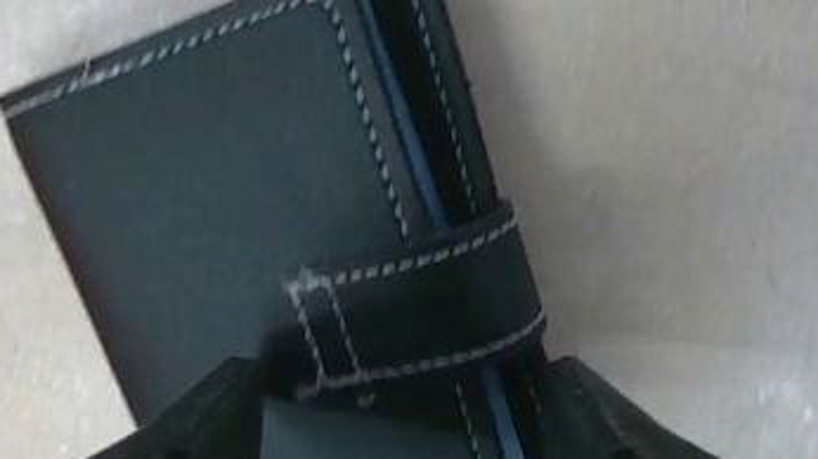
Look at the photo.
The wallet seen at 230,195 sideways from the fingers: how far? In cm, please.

left 2.7 cm

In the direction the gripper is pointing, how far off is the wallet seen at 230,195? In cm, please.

2.3 cm

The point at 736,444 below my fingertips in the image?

yes

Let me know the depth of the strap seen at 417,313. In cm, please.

14.4 cm

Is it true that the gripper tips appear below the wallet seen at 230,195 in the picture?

yes

